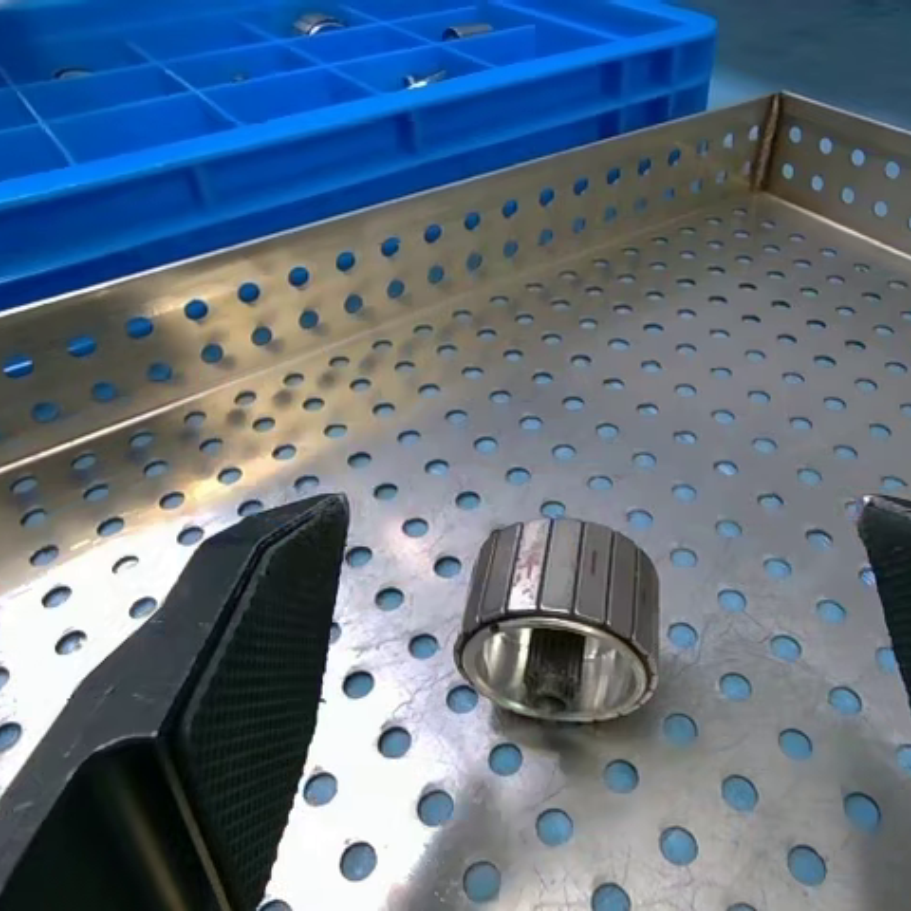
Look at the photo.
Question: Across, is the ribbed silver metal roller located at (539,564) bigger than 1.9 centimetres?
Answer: yes

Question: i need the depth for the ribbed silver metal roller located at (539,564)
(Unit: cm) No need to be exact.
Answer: 13 centimetres

